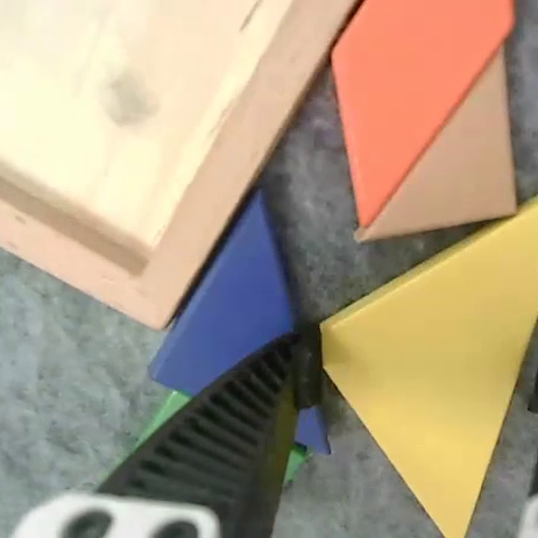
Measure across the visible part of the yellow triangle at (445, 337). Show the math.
Actual size ≈ 4.1 cm
Endpoints: (350, 305), (520, 362)
Size in the image = √((520 - 350)² + (362 - 305)²) = 179 px
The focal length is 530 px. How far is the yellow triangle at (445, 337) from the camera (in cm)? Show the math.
Distance = focal length × actual size / size in the image = 530 × 4.1 / 179 = 12.1 cm
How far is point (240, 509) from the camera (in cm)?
7.6
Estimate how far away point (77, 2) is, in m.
0.105
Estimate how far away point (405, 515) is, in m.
0.143
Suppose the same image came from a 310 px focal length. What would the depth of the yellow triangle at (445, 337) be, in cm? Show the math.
Distance = focal length × actual size / size in the image = 310 × 4.1 / 179 = 7.1 cm
